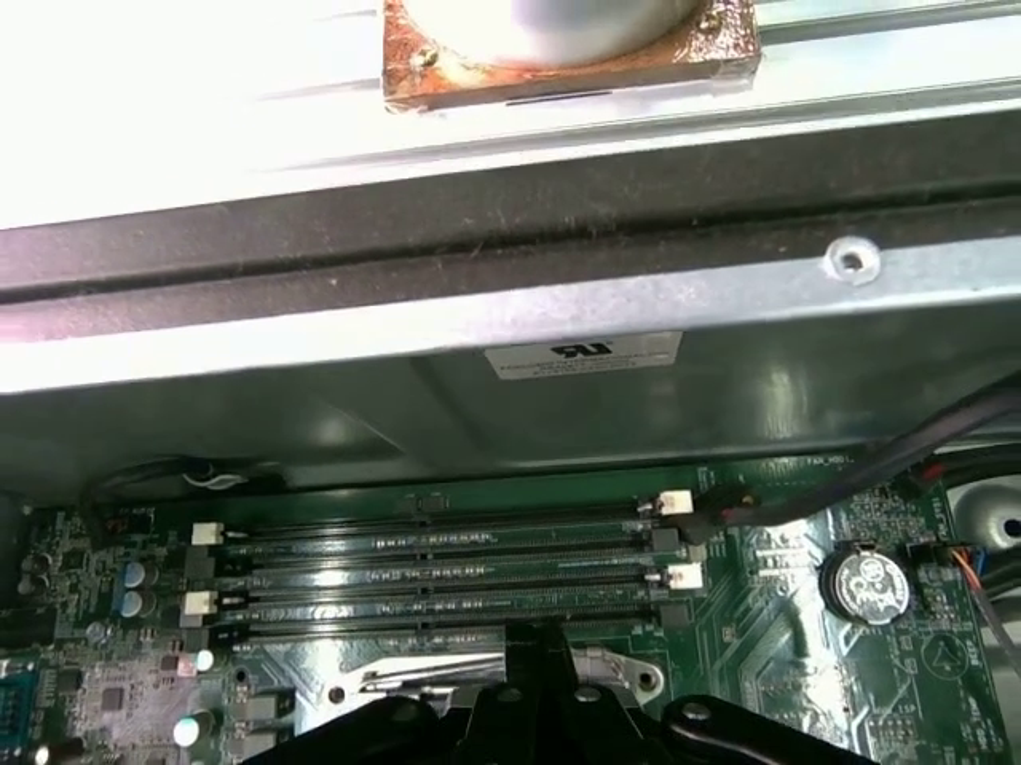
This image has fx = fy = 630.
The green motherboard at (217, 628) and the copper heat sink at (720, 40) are 28.3 centimetres apart.
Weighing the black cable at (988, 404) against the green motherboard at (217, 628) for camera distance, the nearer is the black cable.
